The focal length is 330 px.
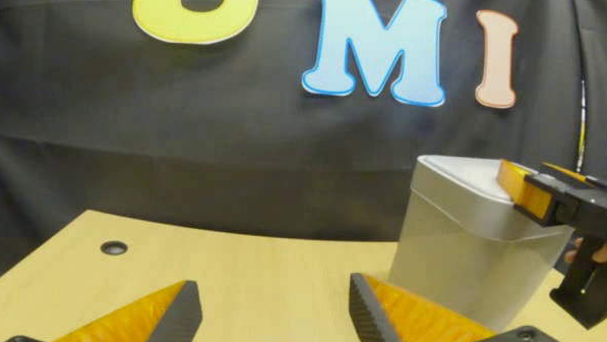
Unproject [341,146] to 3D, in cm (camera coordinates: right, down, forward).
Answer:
(8.8, -6.4, 74.8)

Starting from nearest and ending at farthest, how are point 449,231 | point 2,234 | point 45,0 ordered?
point 449,231 < point 45,0 < point 2,234

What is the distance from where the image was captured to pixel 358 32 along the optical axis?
665 millimetres

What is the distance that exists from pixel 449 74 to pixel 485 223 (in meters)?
0.58

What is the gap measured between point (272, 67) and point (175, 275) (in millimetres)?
533

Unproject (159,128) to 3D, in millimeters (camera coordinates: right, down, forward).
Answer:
(-326, -105, 678)

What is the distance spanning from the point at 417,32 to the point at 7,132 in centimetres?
111.6

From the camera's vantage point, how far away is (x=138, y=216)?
0.73m

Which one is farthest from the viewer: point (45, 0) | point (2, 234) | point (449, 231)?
point (2, 234)

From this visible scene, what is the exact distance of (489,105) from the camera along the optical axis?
770mm

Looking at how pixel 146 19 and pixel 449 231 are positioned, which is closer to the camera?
pixel 449 231

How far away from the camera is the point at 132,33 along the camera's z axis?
603 mm

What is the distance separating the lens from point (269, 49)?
667 mm

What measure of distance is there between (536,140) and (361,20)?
29.24 inches

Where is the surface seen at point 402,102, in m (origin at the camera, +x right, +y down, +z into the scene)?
(0.240, -0.181, 0.740)

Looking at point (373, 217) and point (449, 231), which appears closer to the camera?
point (449, 231)

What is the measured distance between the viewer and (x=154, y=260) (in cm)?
58.9

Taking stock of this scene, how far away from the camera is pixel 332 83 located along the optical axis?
69.2 cm

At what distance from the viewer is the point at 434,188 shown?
0.42m

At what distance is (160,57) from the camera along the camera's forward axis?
0.63 meters

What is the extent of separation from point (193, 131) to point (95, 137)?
251mm

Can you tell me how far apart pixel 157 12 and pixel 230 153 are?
16.01 inches

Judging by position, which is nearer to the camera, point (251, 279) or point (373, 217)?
point (251, 279)
